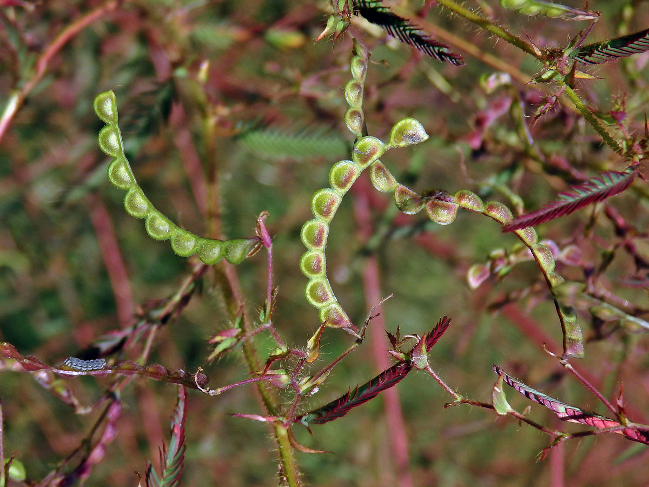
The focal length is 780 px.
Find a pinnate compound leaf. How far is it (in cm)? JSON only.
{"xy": [577, 198], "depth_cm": 11.4}
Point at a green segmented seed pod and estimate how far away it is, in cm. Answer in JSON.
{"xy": [146, 208], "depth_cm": 11.3}
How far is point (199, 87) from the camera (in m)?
0.167
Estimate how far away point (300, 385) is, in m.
0.121
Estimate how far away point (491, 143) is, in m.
0.161
